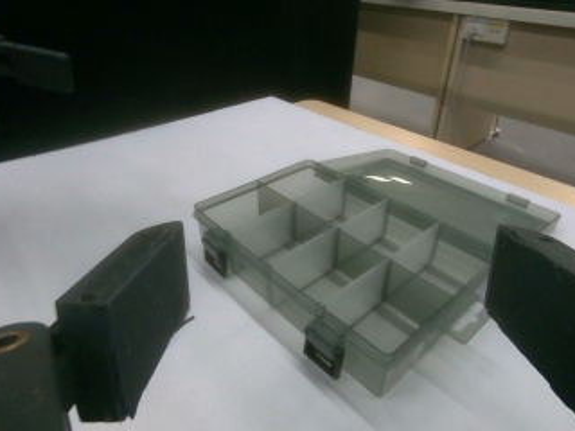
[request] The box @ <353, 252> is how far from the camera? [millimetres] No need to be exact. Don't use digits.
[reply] Two hundred eighty-five millimetres.
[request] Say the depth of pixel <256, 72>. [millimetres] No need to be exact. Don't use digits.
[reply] One thousand thirty-two millimetres.
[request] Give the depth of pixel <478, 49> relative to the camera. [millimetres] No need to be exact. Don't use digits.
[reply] One thousand five hundred twelve millimetres.
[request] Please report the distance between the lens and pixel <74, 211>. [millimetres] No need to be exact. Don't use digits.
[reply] Three hundred eighty-seven millimetres.
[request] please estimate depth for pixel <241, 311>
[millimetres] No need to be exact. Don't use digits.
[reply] Two hundred seventy-five millimetres.
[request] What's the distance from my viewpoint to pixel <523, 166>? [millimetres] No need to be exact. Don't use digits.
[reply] One thousand eight hundred fifty-nine millimetres.
